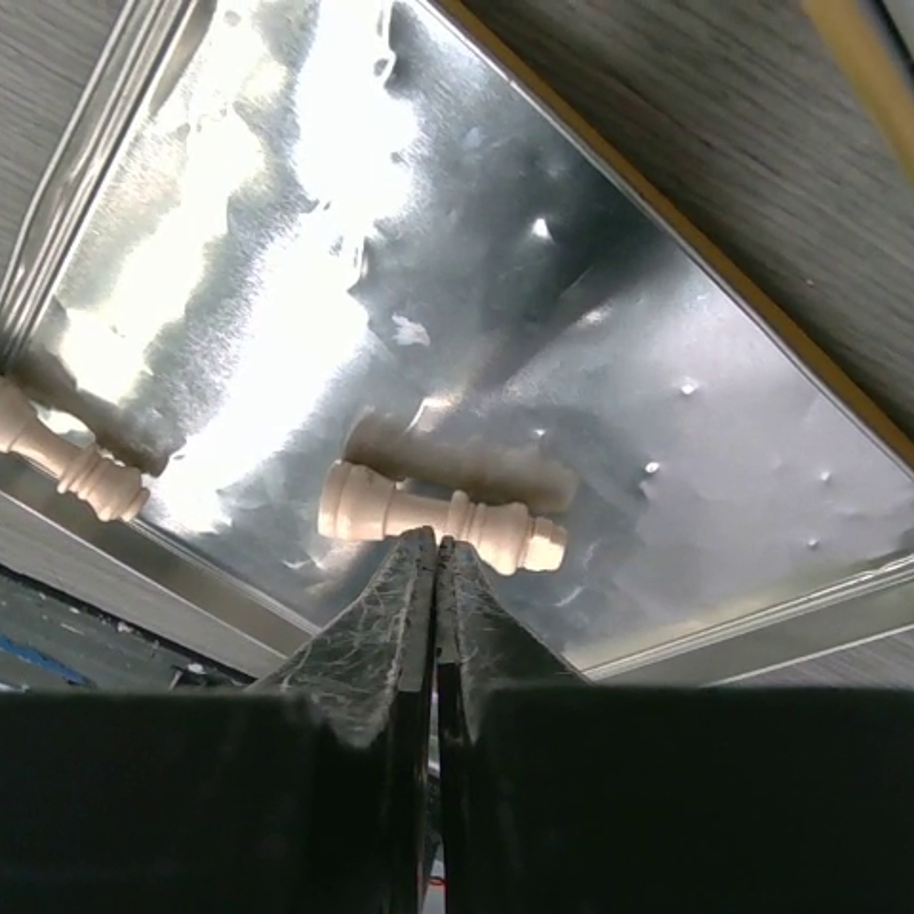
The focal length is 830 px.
The gap between the jaw tips and the shiny silver tray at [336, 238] is about sixty millimetres.
